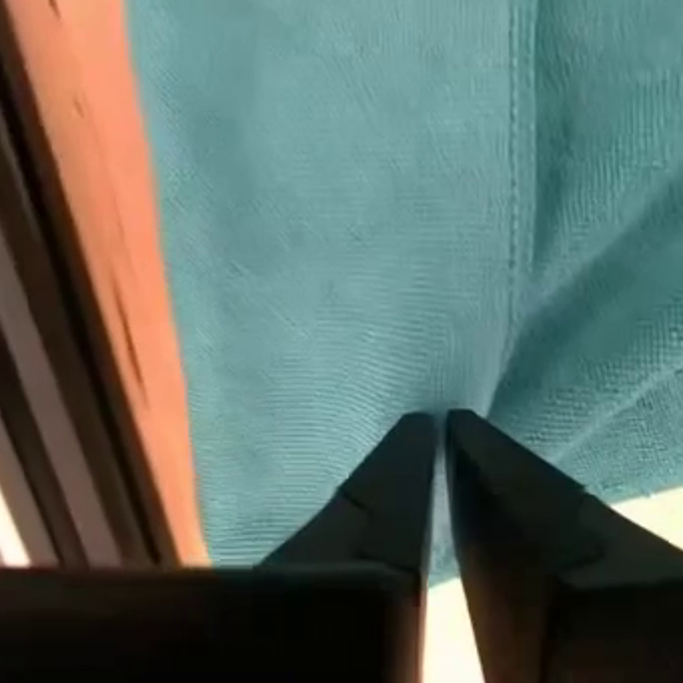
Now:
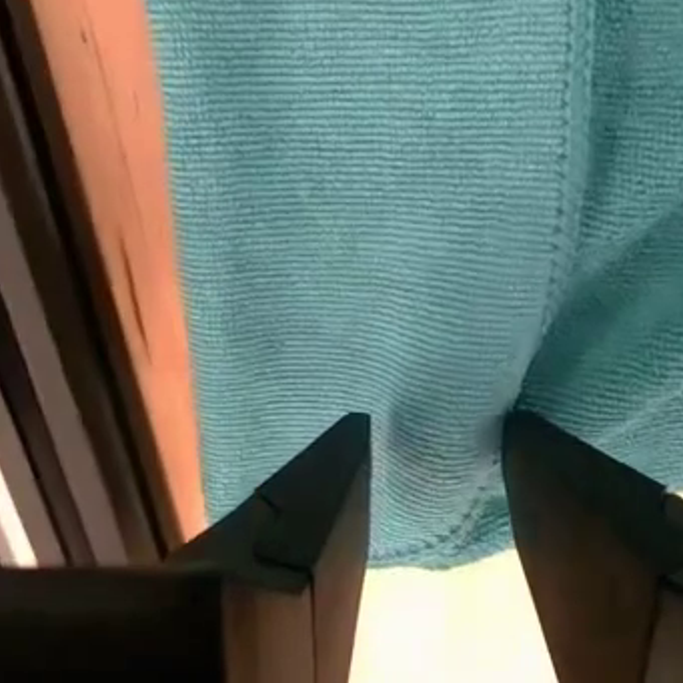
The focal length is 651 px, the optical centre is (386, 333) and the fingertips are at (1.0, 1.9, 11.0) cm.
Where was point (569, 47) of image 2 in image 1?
[513, 102]
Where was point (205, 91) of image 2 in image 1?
[192, 154]
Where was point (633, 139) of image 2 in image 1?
[576, 179]
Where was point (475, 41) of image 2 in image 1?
[429, 99]
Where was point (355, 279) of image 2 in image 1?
[336, 315]
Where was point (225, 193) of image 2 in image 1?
[213, 243]
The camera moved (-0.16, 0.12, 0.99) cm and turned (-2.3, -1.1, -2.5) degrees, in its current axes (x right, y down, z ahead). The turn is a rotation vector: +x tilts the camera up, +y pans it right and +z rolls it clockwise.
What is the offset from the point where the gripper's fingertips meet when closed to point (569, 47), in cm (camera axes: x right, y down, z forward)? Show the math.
In image 1: (513, 102)
Lens distortion: small
Corrected for the turn = (513, 102) rotated by (2.3, 1.1, 2.5) degrees = (539, 77)
Shift in x = 539 − 569 = -30 px
Pixels from centre = 539 − 386 = 153 px
Depth = (focal length × move right − pixels from centre × move ahead) ÷ shift = (651 × (-0.16) − 153 × 0.99) ÷ (-30) = (-104.16 − 151.47) ÷ (-30) = -255.63 ÷ (-30) = 8.5 cm
Right of the camera = (x − centre x) × depth ÷ focal length = (569 − 386) × 8.5 ÷ 651 = 2.4 cm
Down from the camera = (y − centre y) × depth ÷ focal length = (47 − 333) × 8.5 ÷ 651 = -3.7 cm
Offset = (right, down, depth) − fingertips = (2.4, -3.7, 8.5) − (1.0, 1.9, 11.0) = (1.4, -5.6, -2.5) cm
Is that point where the fingertips would close? no
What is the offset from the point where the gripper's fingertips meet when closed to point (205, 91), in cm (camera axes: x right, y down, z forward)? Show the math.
In image 1: (192, 154)
Lens distortion: small
Corrected for the turn = (192, 154) rotated by (2.3, 1.1, 2.5) degrees = (212, 119)
Shift in y = 119 − 91 = 28 px
Pixels from centre = 119 − 333 = -214 px
Depth = (focal length × move down − pixels from centre × move ahead) ÷ shift = (651 × 0.12 − (-214) × 0.99) ÷ 28 = (78.12 − (-211.86)) ÷ 28 = 289.98 ÷ 28 = 10.4 cm
Right of the camera = (x − centre x) × depth ÷ focal length = (205 − 386) × 10.4 ÷ 651 = -2.9 cm
Down from the camera = (y − centre y) × depth ÷ focal length = (91 − 333) × 10.4 ÷ 651 = -3.9 cm
Offset = (right, down, depth) − fingertips = (-2.9, -3.9, 10.4) − (1.0, 1.9, 11.0) = (-3.9, -5.8, -0.6) cm
Is that point where the fingertips would close? no
